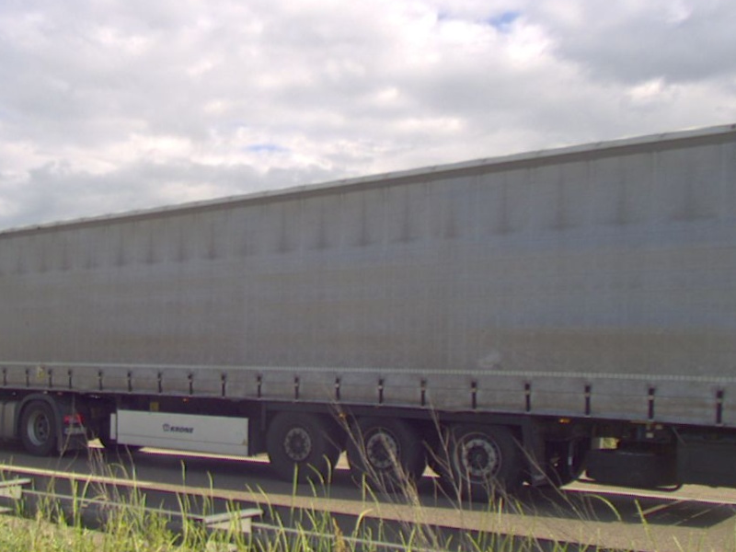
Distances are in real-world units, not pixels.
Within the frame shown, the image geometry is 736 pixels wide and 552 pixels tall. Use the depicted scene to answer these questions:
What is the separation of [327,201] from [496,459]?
13.7 feet

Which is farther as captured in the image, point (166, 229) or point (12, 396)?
point (12, 396)

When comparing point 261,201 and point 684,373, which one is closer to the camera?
point 684,373

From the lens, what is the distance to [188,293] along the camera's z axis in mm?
13515

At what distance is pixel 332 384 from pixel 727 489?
8.84 m

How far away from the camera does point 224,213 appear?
1330cm

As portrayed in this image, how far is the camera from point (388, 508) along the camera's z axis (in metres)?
10.6

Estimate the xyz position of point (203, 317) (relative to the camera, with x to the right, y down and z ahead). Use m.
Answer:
(-2.40, 0.58, 13.22)

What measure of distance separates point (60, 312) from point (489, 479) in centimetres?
749

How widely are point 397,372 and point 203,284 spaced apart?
3430 mm

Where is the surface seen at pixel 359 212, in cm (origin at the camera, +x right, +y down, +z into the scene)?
(-15, -80, 1207)

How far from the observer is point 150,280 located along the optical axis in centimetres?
1397

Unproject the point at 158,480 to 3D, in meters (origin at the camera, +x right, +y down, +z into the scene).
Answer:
(-2.96, 2.82, 12.64)

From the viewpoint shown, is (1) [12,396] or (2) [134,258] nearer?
(2) [134,258]

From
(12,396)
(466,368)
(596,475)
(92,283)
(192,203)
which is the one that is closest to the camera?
(466,368)

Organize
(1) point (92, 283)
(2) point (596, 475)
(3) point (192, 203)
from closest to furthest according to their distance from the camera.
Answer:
(2) point (596, 475) → (3) point (192, 203) → (1) point (92, 283)

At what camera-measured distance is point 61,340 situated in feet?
49.0

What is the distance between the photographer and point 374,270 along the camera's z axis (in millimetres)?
11903

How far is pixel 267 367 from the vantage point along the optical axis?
41.5 feet

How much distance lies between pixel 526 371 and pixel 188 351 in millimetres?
5062

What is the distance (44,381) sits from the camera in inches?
594

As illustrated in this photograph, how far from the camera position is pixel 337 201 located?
12307 mm

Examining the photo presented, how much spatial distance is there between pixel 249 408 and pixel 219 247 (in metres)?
2.36
